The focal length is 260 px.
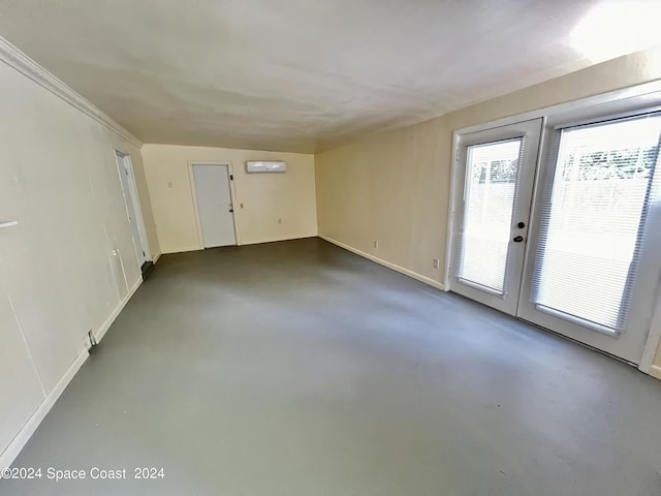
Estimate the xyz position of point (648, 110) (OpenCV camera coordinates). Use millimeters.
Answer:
(2013, -874, 1675)

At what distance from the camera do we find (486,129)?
2.64 meters

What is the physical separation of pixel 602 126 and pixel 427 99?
53.5 inches

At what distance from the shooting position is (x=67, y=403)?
1.67 meters

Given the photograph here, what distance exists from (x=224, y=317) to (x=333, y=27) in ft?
8.47

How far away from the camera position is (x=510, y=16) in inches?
52.8

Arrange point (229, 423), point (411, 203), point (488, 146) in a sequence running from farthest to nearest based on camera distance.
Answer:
point (411, 203), point (488, 146), point (229, 423)

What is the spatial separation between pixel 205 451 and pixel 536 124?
3.29 metres

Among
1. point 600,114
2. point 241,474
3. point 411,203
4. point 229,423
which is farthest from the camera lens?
point 411,203

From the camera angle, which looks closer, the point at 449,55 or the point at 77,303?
the point at 449,55

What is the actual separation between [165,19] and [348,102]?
5.66 ft

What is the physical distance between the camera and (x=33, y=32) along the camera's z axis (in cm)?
142

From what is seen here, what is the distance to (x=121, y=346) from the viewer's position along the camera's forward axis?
228 centimetres

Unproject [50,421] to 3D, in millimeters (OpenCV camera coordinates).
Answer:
(-1633, 1008, 1539)

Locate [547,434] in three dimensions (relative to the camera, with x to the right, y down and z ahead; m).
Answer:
(1.16, 0.99, 1.41)

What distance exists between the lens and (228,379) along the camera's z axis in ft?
6.09

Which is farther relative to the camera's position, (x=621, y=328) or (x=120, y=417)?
(x=621, y=328)

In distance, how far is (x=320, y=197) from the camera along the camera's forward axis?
667 centimetres

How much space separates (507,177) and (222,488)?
3094 millimetres

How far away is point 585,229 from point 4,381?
378 cm

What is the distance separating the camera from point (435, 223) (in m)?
3.40

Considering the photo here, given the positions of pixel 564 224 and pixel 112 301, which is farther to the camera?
pixel 112 301

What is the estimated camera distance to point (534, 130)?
2.25m
